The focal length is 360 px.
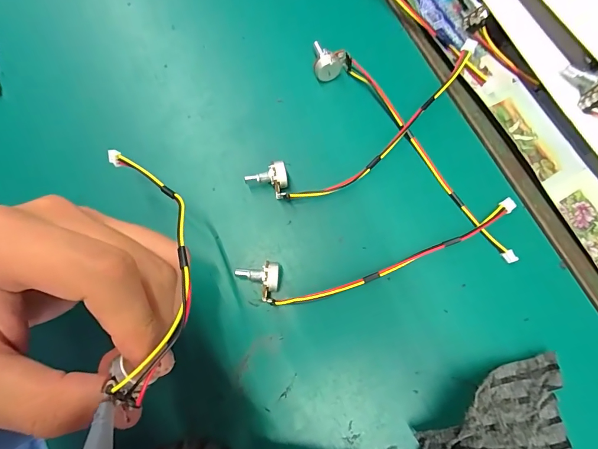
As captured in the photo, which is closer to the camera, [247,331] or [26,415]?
[26,415]

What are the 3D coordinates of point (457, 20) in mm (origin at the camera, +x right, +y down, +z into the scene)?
(102, -132, 233)

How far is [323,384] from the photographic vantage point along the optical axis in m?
0.20

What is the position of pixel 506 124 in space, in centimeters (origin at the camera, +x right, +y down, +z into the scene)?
(12.4, -6.0, 21.5)

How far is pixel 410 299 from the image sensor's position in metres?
0.21

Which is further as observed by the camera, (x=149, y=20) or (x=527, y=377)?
(x=149, y=20)

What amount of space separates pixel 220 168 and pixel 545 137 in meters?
0.20

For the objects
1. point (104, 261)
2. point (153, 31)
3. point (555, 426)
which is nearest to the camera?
point (104, 261)

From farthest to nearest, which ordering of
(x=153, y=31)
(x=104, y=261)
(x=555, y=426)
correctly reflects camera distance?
1. (x=153, y=31)
2. (x=555, y=426)
3. (x=104, y=261)

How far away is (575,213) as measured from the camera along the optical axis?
0.676 ft

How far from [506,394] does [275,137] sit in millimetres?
195

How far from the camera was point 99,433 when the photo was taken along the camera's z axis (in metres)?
0.11

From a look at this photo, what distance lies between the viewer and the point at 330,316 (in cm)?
20.7

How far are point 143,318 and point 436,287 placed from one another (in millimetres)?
157

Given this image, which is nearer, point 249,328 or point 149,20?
point 249,328

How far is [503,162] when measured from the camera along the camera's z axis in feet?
0.72

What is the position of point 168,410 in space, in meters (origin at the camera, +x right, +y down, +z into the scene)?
(-0.073, 0.104, 0.201)

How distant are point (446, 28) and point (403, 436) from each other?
245mm

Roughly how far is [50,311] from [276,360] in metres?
0.12

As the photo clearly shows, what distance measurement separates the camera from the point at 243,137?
22.9cm

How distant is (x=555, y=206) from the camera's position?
0.682ft

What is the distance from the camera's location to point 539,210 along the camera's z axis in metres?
0.21

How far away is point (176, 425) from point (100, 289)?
0.12m
